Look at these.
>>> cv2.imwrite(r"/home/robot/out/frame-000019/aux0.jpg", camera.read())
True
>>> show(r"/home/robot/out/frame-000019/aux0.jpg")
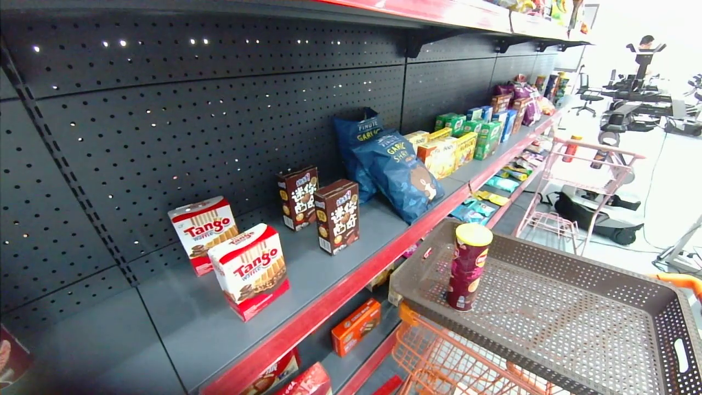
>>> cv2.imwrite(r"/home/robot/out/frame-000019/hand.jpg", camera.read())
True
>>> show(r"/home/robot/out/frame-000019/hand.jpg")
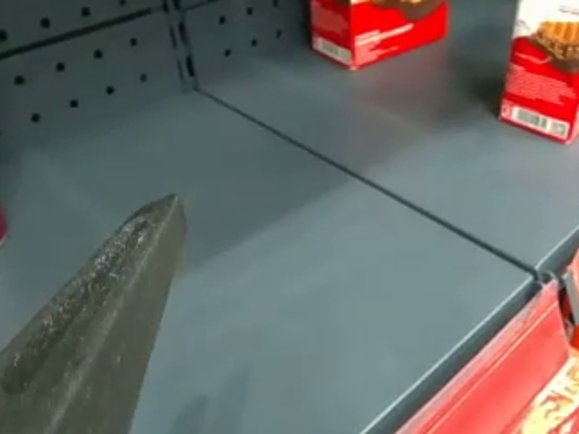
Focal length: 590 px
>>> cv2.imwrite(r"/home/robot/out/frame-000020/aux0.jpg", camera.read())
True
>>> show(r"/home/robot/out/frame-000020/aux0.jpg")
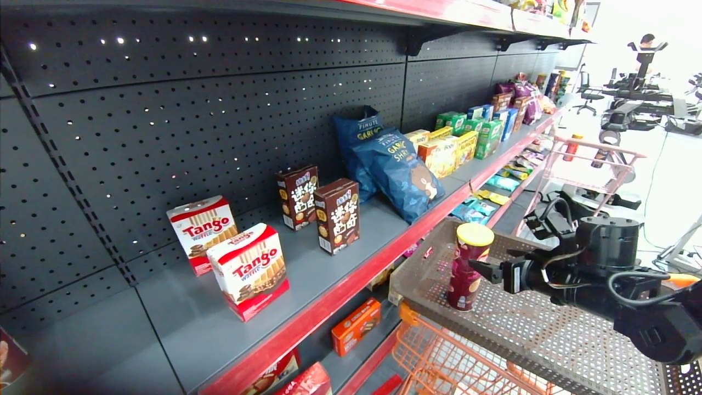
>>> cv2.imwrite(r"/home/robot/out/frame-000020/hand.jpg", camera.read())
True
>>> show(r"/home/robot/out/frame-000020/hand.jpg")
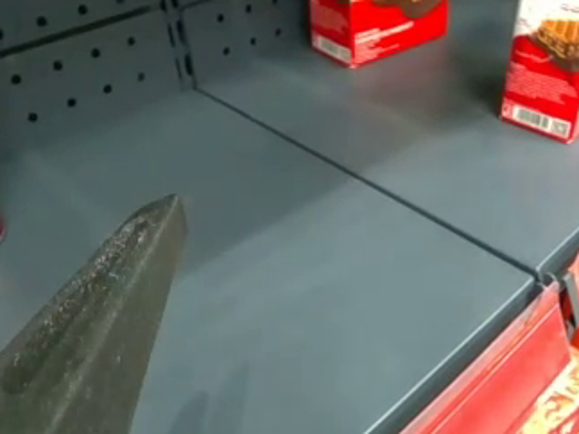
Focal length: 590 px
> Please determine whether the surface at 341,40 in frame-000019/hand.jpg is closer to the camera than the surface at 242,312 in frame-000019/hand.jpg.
No
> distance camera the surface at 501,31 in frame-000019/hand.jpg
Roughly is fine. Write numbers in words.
Forty-five centimetres
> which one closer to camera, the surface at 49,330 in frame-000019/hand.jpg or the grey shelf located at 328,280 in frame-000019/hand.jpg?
The surface at 49,330 in frame-000019/hand.jpg
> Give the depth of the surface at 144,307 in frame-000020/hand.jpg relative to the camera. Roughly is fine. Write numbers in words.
Ten centimetres
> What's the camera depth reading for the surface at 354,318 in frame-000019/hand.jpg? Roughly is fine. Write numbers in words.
Twenty-four centimetres
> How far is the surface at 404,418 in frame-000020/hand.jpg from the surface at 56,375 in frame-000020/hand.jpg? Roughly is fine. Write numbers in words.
Sixteen centimetres
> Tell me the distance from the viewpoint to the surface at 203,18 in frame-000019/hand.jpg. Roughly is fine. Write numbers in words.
Thirty-nine centimetres
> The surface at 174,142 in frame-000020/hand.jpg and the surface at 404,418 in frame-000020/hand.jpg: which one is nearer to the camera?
The surface at 404,418 in frame-000020/hand.jpg
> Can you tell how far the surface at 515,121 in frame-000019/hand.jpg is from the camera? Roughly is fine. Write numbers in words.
Thirty-five centimetres
